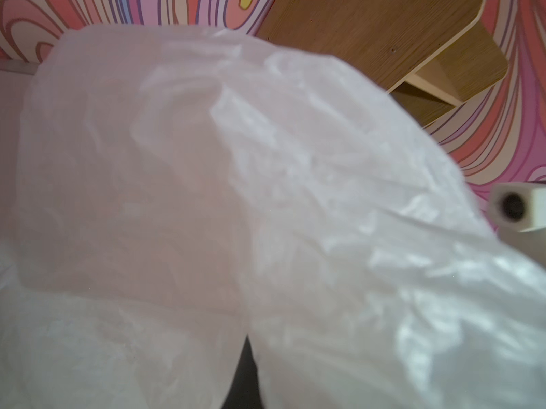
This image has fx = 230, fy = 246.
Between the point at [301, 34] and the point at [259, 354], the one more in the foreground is the point at [259, 354].
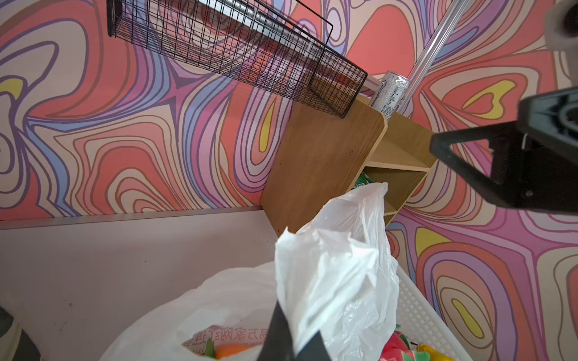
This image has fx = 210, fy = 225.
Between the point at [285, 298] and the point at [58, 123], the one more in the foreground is the point at [285, 298].
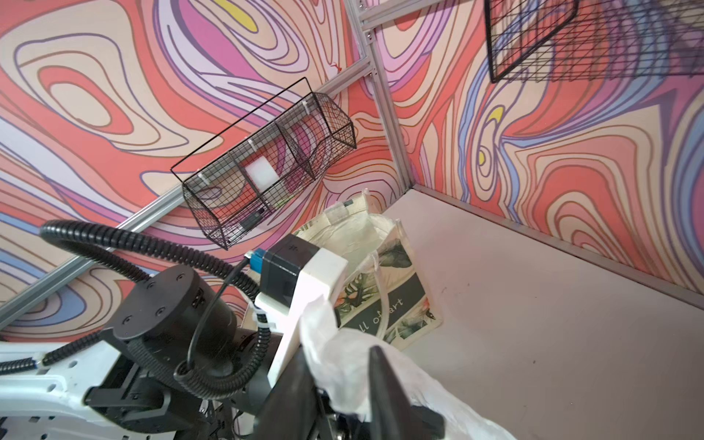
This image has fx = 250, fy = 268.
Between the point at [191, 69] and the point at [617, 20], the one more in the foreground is the point at [617, 20].
